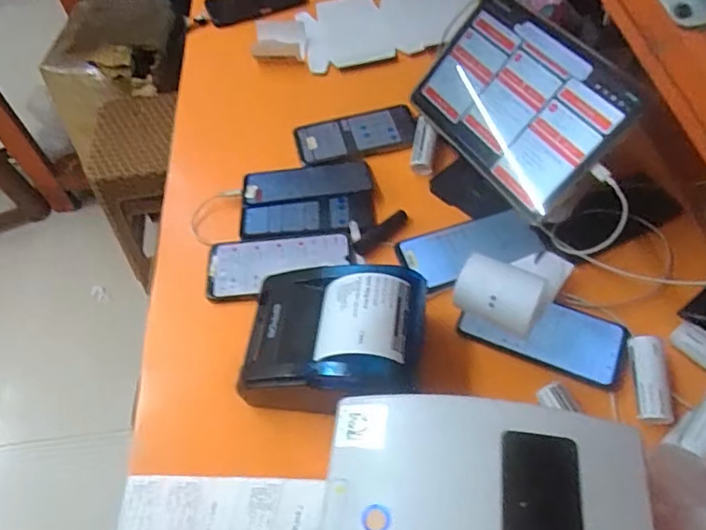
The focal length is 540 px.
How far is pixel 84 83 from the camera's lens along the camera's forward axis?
4.459 ft

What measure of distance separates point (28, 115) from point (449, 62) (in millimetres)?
1381

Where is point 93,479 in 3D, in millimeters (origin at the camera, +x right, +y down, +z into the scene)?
(-672, 555, 1397)

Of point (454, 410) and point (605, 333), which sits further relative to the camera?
point (605, 333)

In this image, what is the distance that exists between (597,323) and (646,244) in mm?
137

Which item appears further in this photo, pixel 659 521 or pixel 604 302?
pixel 604 302

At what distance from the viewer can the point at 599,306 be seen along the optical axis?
57.7 centimetres

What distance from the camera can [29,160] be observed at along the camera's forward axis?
162.8 cm

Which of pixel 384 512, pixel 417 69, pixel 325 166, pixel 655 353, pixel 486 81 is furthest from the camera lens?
pixel 417 69

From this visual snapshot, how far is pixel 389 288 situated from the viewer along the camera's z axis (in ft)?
1.599

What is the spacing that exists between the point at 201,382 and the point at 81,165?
4.117ft

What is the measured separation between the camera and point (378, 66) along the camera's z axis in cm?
84.7

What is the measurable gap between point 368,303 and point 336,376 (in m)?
0.069

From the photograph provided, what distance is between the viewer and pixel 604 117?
0.554 metres

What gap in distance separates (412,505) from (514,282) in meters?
0.262

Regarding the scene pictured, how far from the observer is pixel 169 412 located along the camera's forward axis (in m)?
0.572

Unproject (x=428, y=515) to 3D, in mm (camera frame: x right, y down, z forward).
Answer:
(48, 160, 345)

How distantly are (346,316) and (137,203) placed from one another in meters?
0.943

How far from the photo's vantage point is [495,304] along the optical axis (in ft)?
1.745

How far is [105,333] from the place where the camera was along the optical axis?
1.671 m

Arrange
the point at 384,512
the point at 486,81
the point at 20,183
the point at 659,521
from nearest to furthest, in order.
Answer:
the point at 384,512 → the point at 659,521 → the point at 486,81 → the point at 20,183

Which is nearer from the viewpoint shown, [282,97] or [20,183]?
[282,97]

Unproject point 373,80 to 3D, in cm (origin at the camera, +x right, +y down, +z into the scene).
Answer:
(3.3, -29.3, 85.7)
